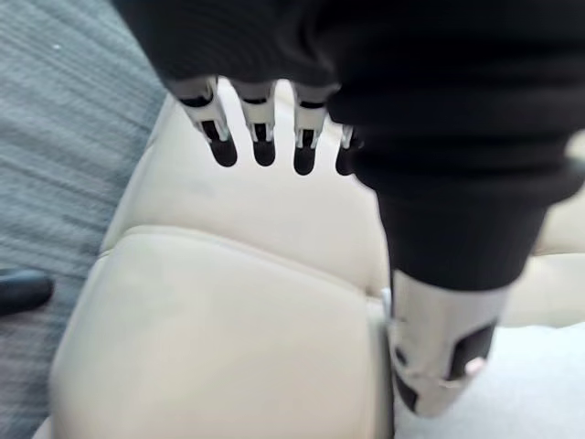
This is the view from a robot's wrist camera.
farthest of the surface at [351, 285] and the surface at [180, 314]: The surface at [351, 285].
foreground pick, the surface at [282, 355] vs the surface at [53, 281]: The surface at [282, 355].
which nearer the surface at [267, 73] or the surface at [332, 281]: The surface at [267, 73].
